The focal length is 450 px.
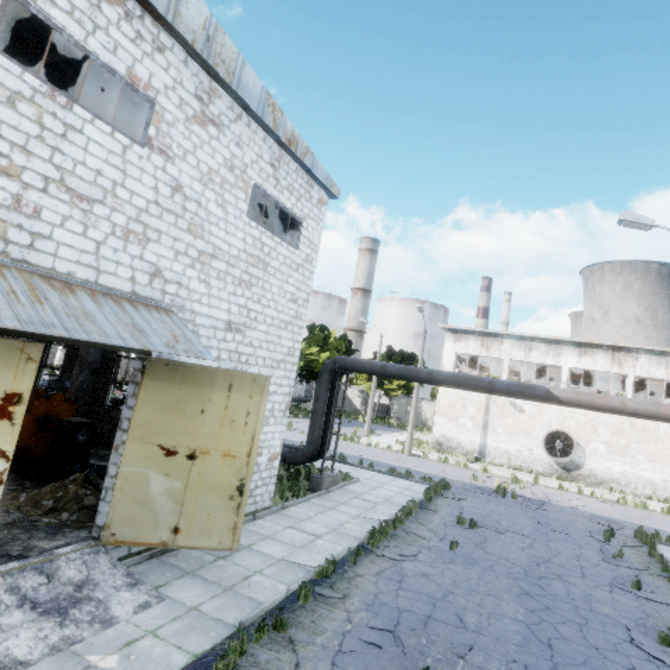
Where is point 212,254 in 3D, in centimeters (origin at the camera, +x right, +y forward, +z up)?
(-307, 1138, 208)

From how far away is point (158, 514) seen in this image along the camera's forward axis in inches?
390

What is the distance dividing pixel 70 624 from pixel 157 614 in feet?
4.32

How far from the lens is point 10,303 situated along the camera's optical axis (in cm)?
641

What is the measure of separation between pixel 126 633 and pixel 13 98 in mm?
8605

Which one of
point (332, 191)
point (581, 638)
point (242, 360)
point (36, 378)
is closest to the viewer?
point (581, 638)

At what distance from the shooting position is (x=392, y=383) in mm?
55475

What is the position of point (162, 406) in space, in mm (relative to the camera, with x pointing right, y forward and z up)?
(-3693, 9990, -1504)

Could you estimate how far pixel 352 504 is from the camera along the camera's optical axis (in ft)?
56.0

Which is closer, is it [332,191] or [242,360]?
[242,360]

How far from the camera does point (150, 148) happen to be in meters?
9.30

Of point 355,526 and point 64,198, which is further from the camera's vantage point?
point 355,526

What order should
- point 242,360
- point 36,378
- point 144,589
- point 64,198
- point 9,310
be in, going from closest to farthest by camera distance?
1. point 9,310
2. point 64,198
3. point 144,589
4. point 242,360
5. point 36,378

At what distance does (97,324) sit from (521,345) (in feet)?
104

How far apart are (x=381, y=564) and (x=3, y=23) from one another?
53.3 feet

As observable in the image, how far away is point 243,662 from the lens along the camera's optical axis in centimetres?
733

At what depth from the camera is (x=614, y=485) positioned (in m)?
29.8

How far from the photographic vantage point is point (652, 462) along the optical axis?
29062 mm

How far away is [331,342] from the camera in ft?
164

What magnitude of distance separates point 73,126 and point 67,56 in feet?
16.6

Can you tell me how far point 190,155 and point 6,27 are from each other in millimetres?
5608

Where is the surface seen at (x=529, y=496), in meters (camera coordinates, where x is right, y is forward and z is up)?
(10.41, 23.92, -8.48)

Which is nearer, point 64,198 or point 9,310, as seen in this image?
point 9,310
